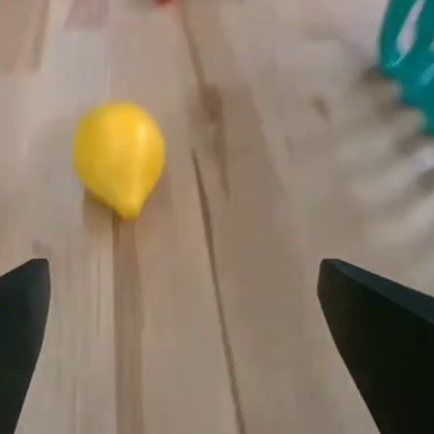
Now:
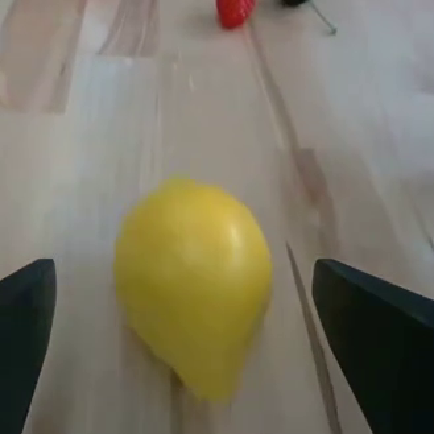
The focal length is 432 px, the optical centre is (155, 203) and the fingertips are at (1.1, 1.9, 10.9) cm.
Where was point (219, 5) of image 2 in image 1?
out of view
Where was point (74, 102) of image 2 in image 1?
[47, 63]
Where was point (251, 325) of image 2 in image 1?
[154, 181]
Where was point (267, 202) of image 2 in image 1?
[180, 122]
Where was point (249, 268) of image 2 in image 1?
[150, 148]
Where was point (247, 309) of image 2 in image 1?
[148, 171]
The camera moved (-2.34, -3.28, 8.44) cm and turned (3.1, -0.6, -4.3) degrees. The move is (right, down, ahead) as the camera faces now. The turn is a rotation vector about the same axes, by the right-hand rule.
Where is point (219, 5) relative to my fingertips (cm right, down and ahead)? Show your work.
Same point in image 1: out of view, so can't triangulate
Depth ≈ 24.7 cm
Right of the camera = (x − centre x) × depth ÷ focal length = (219 − 155) × 24.7 ÷ 432 = 3.7 cm
Down from the camera = (y − centre y) × depth ÷ focal length = (5 − 203) × 24.7 ÷ 432 = -11.3 cm
From the fingertips = (right, down, depth) − fingertips = (3.7, -11.3, 24.7) − (1.1, 1.9, 10.9) = (2.6, -13.2, 13.8) cm
Between the fingers? no
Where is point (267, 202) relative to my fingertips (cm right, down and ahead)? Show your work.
Same point in image 1: (180, 122)
Lens distortion: small
Corrected for the turn = (180, 122) rotated by (-3.1, 0.6, 4.3) degrees = (189, 148)
Disparity in x = 189 − 267 = -78 px
Pixels from centre = 189 − 155 = 34 px
Depth = (focal length × move right − pixels from centre × move ahead) ÷ disparity = (432 × (-2.34) − 34 × 8.44) ÷ (-78) = (-1010.88 − 286.96) ÷ (-78) = -1297.84 ÷ (-78) = 16.6 cm
Right of the camera = (x − centre x) × depth ÷ focal length = (267 − 155) × 16.6 ÷ 432 = 4.3 cm
Down from the camera = (y − centre y) × depth ÷ focal length = (202 − 203) × 16.6 ÷ 432 = 0.0 cm
From the fingertips = (right, down, depth) − fingertips = (4.3, 0.0, 16.6) − (1.1, 1.9, 10.9) = (3.2, -1.9, 5.7) cm
Between the fingers? no
